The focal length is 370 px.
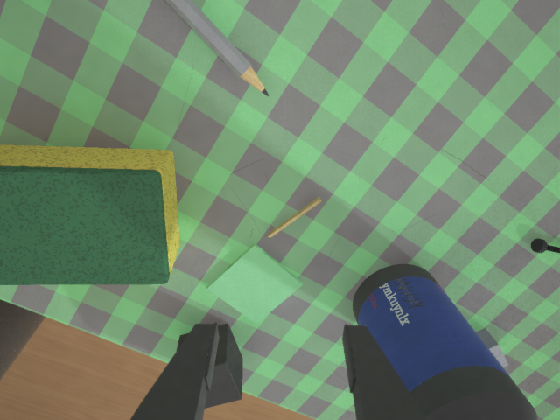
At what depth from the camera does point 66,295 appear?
0.242m

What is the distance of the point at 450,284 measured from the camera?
0.264 m

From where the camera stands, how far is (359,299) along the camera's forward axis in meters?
0.253

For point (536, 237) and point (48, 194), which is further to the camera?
point (536, 237)

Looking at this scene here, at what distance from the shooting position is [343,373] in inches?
11.57

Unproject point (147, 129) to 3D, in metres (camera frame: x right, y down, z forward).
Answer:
(-0.072, -0.044, 0.201)

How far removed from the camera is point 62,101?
192 millimetres

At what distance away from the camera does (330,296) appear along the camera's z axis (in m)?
0.260

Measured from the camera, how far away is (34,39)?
17.9 centimetres

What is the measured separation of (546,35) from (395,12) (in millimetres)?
84

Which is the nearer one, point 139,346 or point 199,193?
point 199,193

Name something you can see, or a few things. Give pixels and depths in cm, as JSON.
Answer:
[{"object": "bottle", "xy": [436, 348], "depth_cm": 18.7}, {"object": "bolt", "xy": [542, 246], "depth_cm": 24.5}, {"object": "pencil", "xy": [217, 41], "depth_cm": 17.8}, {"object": "sponge", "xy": [87, 215], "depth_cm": 17.6}, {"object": "tile", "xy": [255, 283], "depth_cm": 24.6}]

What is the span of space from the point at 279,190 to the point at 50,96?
5.14 inches

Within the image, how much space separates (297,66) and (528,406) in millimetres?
194

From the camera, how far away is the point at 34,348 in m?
1.342

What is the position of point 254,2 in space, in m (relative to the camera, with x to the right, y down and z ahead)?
(-0.013, -0.101, 0.180)

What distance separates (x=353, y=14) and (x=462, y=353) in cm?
17.7

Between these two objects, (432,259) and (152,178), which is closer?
(152,178)
